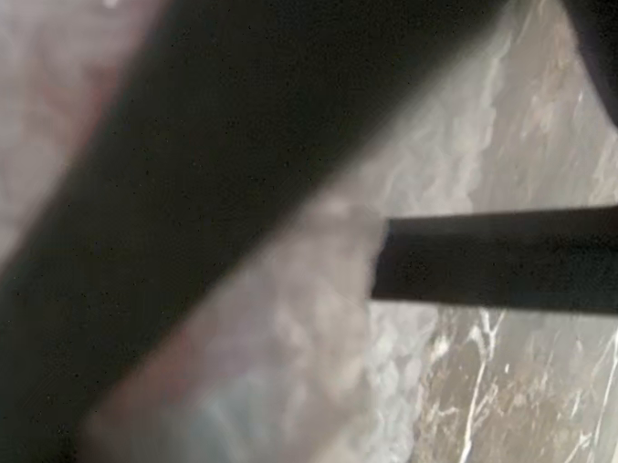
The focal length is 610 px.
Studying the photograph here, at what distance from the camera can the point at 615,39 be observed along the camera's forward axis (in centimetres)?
8.7

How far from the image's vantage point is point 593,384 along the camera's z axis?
1.496 ft

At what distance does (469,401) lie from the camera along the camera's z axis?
0.28 meters

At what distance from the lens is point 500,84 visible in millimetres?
228

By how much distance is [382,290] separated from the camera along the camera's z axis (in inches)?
4.13

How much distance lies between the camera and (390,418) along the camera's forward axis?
22.8cm

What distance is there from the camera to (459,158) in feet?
0.71

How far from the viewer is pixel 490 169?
0.24 meters

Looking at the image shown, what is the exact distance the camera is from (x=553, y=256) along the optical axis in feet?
0.32
